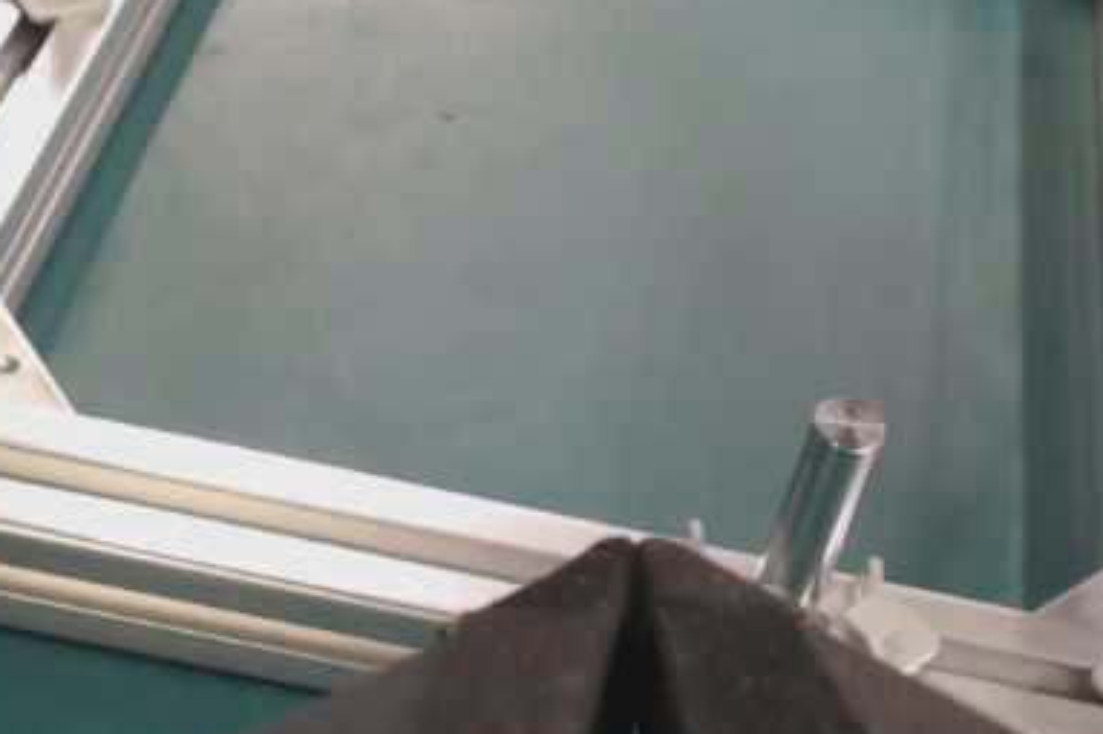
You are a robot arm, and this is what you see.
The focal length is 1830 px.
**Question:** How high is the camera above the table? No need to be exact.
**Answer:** 291 millimetres.

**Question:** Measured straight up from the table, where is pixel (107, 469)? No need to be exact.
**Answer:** 24 millimetres.

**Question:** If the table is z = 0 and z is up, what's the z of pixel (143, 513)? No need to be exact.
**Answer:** 23 millimetres.

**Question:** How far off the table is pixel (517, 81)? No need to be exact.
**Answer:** 0 millimetres.

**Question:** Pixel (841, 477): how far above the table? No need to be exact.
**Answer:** 68 millimetres.

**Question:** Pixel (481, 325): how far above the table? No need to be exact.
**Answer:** 0 millimetres.

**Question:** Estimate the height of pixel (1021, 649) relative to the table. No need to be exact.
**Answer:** 24 millimetres.

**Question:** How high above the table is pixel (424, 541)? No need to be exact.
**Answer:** 22 millimetres.

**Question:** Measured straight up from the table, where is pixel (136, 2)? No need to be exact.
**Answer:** 20 millimetres.

